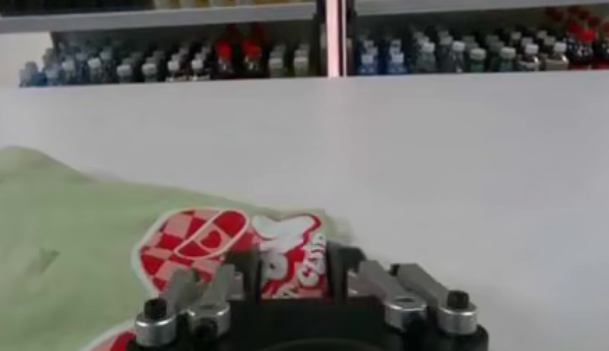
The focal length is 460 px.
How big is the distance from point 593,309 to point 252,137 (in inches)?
9.42

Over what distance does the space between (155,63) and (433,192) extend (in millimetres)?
1204

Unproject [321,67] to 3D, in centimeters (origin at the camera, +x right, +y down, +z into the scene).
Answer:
(4.5, -28.1, 119.4)

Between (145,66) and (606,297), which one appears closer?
(606,297)

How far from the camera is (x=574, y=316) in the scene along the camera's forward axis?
217mm

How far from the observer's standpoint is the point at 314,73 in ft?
4.34

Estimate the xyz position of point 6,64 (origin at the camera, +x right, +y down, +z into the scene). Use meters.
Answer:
(-1.334, -0.494, 2.039)

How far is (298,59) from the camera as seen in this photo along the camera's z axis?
4.199 feet

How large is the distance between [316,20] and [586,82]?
882 millimetres

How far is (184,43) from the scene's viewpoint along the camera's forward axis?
146.3 centimetres

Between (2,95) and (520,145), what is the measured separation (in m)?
0.45

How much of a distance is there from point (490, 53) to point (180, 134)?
3.777 ft

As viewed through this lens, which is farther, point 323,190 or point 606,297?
point 323,190

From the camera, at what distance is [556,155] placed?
0.31m

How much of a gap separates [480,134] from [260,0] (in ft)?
3.33

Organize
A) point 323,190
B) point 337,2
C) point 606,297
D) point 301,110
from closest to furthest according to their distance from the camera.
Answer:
1. point 606,297
2. point 323,190
3. point 301,110
4. point 337,2

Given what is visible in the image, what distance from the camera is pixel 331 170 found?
307mm

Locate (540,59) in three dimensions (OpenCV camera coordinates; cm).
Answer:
(64.6, -31.8, 124.2)

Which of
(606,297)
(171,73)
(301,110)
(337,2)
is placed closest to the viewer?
(606,297)

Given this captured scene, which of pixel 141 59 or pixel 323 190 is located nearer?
pixel 323 190

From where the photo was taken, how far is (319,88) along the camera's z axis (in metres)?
0.41

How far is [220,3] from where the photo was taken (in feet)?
3.99

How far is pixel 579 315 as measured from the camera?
0.713 ft
